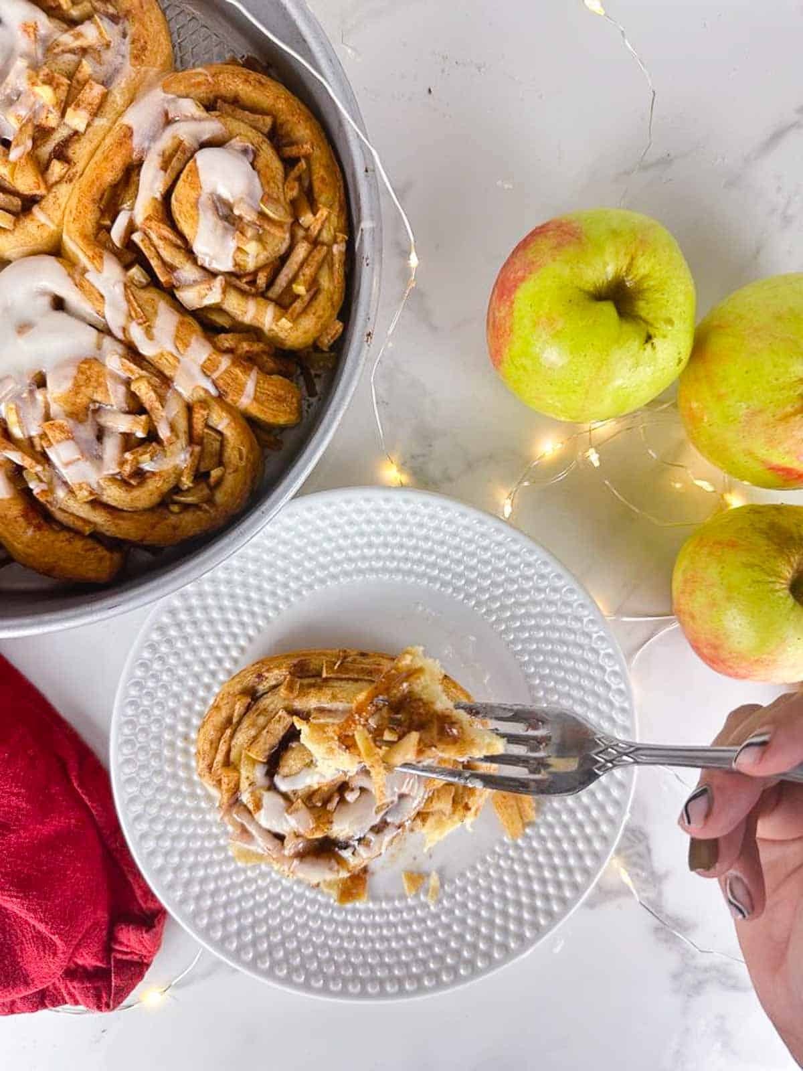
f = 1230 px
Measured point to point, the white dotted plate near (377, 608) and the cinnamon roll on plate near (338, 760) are 7.4 cm apart.
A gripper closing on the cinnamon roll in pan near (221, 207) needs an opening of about 10.2 cm.
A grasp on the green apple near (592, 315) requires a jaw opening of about 8.2 cm.
